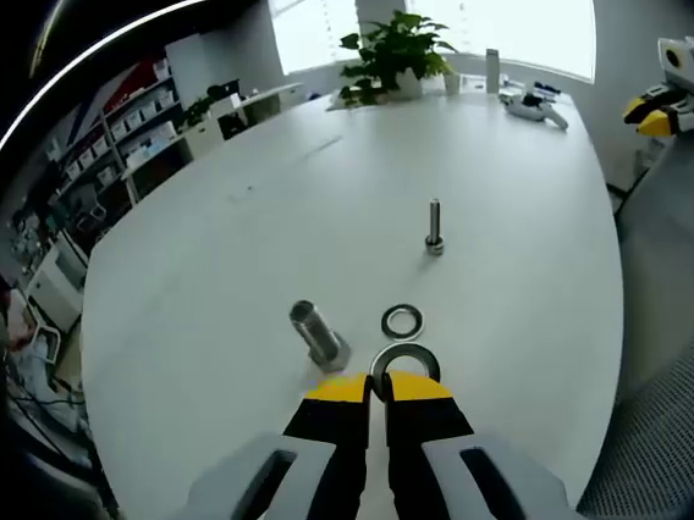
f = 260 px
### What's the z-distance of pixel (494, 167) from the camera? Round it. Say it as you would aloud.
Thirty-six centimetres.

### Can you measure pixel (197, 409) to pixel (445, 336)? Round it. Say it as you would aloud.
Twenty-four centimetres.

### How far away does pixel (189, 437) sit from the point where this was shot? Round it. Say it as you would aloud.
Sixteen centimetres.

### How much distance lies between pixel (494, 167) and pixel (189, 437), point to point? Round it. Say it as you would aloud.
Fifty-four centimetres.

